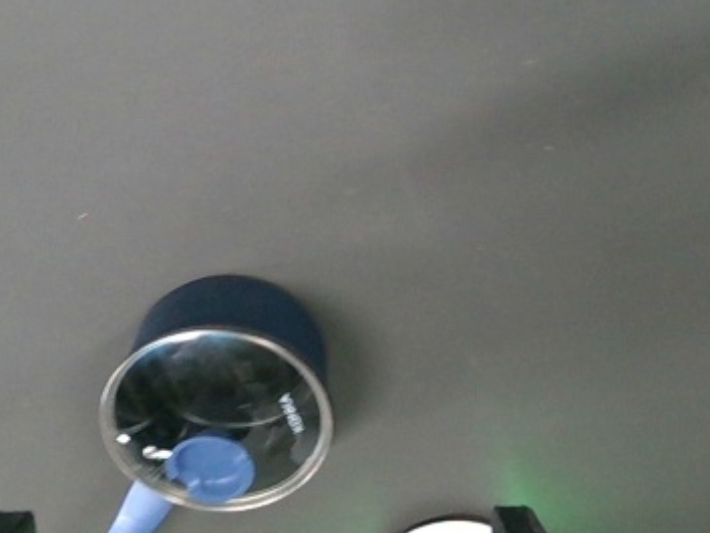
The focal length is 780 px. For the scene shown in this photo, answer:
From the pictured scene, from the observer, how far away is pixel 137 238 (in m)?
0.591

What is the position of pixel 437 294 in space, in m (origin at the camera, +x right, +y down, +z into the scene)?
(0.065, 0.022, 0.623)

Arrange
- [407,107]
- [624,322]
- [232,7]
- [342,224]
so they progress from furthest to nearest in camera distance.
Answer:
[624,322] > [342,224] > [407,107] > [232,7]

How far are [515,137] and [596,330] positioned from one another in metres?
0.184

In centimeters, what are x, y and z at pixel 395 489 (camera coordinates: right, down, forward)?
(3.7, 20.6, 72.2)

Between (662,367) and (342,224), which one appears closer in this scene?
(342,224)

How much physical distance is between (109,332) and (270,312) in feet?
0.493

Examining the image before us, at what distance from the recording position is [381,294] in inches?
24.48

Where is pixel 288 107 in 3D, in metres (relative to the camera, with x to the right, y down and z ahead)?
(-0.047, -0.111, 0.546)

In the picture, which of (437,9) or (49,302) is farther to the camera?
(49,302)

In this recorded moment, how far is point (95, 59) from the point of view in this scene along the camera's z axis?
0.524 metres

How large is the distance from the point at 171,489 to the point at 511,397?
29.2cm

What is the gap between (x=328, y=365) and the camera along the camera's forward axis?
0.653 m

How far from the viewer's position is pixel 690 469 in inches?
28.27

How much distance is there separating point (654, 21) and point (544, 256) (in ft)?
0.605

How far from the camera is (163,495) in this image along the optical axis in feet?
1.939

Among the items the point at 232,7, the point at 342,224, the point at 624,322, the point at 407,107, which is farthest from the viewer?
the point at 624,322

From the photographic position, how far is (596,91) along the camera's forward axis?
548 mm

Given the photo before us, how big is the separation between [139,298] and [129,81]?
17.6cm

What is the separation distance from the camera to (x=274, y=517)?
73.6cm

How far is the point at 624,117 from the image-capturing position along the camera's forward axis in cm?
55.7

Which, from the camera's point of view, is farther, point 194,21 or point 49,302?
point 49,302

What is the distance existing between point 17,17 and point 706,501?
28.05 inches
